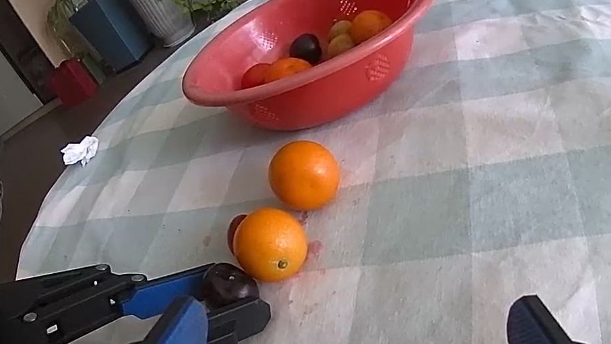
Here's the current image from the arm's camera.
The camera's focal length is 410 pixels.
1. To lose sight of the green-white checked cloth at x=575, y=140 as quickly as possible by panning, which way should the camera go, left or right?
a) right
b) left
b
2. Which way, right or left, should you tell someone standing in front of the camera and facing it to turn so the green-white checked cloth at x=575, y=140 is straight ahead?
a) left
b) right
a
